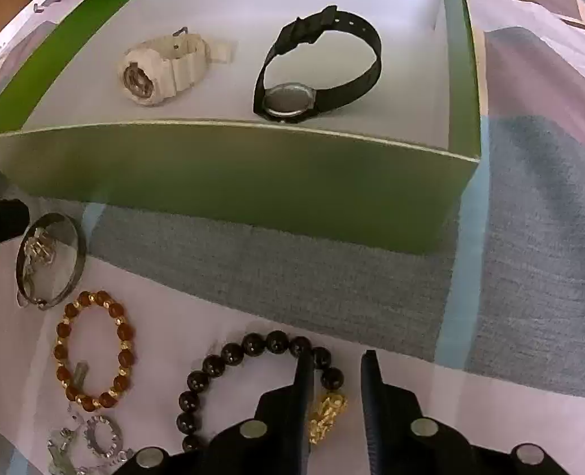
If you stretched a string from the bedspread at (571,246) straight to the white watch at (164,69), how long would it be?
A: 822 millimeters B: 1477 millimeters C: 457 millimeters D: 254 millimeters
D
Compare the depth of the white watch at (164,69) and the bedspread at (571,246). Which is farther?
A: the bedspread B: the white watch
B
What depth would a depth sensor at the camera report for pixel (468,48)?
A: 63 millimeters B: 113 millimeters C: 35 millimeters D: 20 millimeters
B
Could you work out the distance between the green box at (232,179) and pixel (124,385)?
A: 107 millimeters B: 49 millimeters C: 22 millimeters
A
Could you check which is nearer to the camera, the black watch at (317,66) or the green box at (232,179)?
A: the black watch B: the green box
B
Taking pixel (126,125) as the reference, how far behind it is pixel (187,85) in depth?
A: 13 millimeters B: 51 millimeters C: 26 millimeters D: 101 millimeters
D
